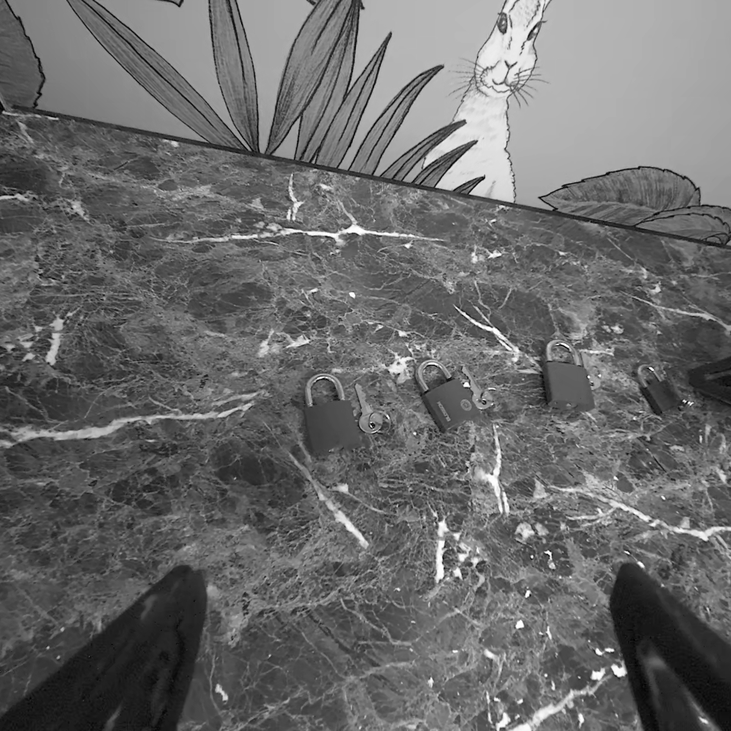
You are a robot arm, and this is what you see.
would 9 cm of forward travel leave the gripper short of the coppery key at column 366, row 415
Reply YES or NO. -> YES
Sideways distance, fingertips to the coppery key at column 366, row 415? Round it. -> left by 3 cm
